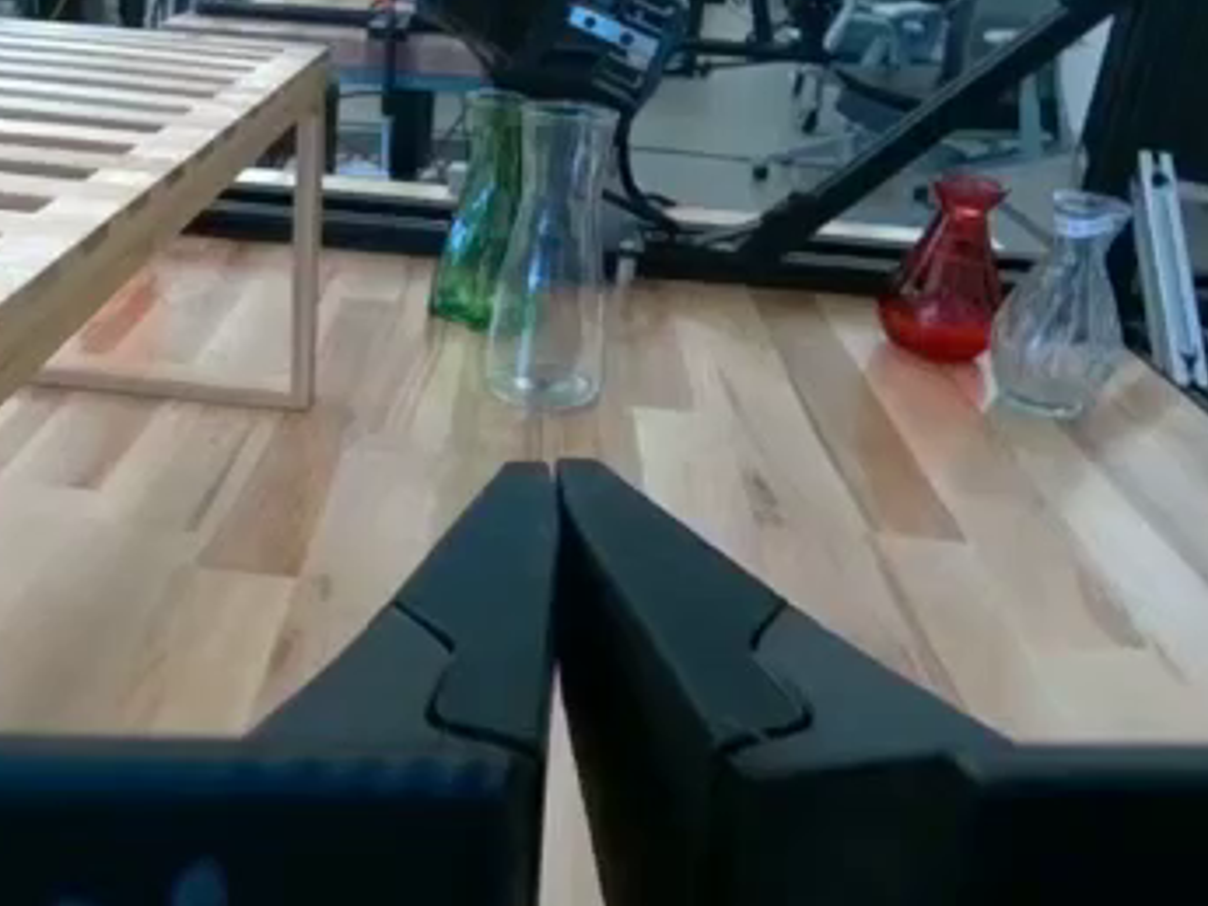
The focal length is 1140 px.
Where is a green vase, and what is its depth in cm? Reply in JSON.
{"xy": [470, 257], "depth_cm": 66.5}
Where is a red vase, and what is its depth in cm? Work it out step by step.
Pixel: (947, 292)
Opposite edges: (920, 351), (998, 187)
Size in the image = √((998 − 920)² + (351 − 187)²) = 182 px
Physical size ≈ 10.3 cm
Depth = focal length × physical size / size in the image = 1140 × 10.3 / 182 = 64.5 cm
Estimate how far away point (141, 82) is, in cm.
38.3
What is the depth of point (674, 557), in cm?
8.1
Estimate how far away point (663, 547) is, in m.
0.08
